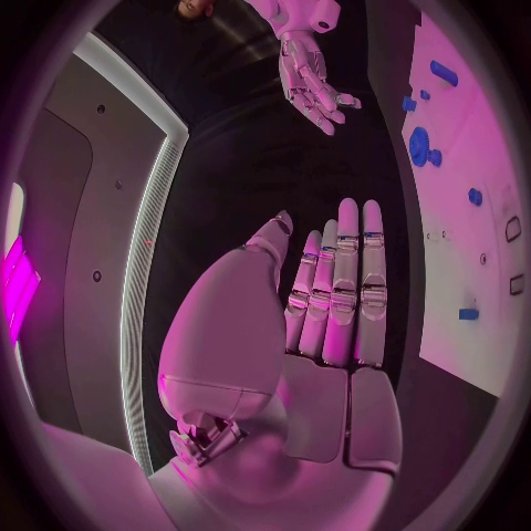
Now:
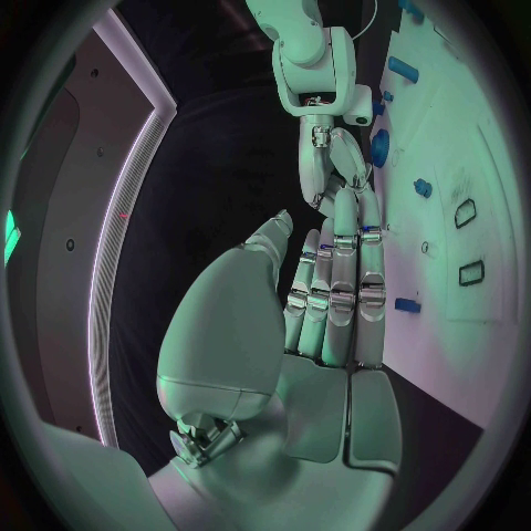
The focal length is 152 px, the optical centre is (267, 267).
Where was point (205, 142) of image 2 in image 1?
[222, 160]
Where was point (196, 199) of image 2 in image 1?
[220, 219]
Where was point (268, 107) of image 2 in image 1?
[281, 115]
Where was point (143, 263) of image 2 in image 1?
[171, 288]
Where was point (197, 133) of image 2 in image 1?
[213, 152]
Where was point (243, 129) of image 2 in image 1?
[260, 142]
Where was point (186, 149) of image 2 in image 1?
[204, 170]
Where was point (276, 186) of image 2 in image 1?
[302, 195]
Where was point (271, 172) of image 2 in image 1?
[295, 180]
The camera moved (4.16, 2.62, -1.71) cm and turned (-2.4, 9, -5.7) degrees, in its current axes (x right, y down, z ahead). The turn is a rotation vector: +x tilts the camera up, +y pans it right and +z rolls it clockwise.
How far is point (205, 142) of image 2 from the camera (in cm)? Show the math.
Match in image 1: (222, 160)
Lens distortion: too large to triangulate
Depth by eye ~ 86.5 cm
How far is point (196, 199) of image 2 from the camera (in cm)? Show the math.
Match in image 1: (220, 219)
Lens distortion: too large to triangulate
Depth by eye ~ 77.0 cm
